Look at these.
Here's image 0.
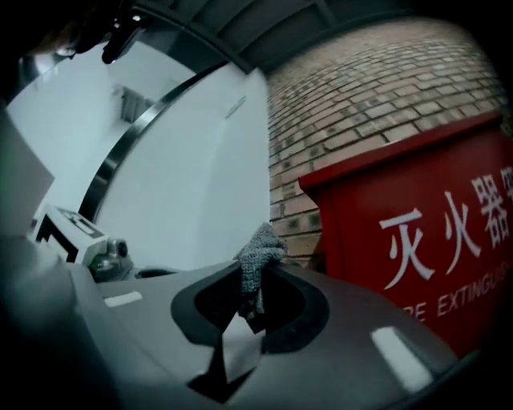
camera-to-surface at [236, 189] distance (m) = 0.416
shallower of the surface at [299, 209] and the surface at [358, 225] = surface at [358, 225]
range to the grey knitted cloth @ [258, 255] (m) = 0.092
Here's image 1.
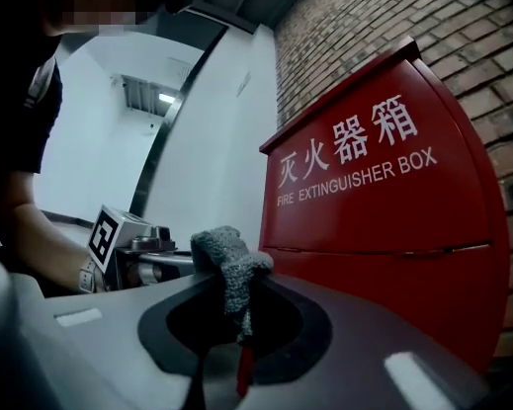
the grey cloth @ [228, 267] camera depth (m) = 0.097
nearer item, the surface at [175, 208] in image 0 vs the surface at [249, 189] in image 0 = surface at [175, 208] in image 0
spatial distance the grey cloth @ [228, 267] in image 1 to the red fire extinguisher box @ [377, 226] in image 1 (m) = 0.148
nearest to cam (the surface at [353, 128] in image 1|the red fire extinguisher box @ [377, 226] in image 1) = red fire extinguisher box @ [377, 226] in image 1
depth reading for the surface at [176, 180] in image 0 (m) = 0.345
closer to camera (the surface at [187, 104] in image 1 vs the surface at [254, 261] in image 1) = surface at [254, 261] in image 1
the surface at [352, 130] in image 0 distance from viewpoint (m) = 0.296
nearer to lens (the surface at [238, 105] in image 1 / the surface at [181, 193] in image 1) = surface at [181, 193] in image 1
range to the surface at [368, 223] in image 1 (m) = 0.139
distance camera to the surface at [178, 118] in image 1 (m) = 0.619
